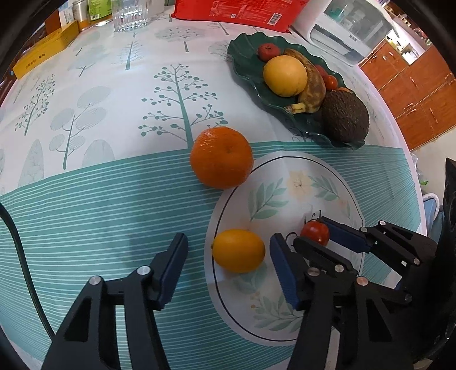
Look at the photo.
Query: Give me the width of the yellow round fruit at pixel [239, 251], please. Answer in a sentence.
Result: In reality, the yellow round fruit at pixel [239, 251] is 1.4 inches wide.
Query: What is the depth value of the dark green scalloped plate? Answer in a sentence.
Result: The range from the camera to the dark green scalloped plate is 6.9 inches.
Query: Where along the depth axis is the yellow round fruit at pixel [239, 251], counting from the camera? Answer in a sentence.
Result: The distance from the camera to the yellow round fruit at pixel [239, 251] is 4.2 inches.
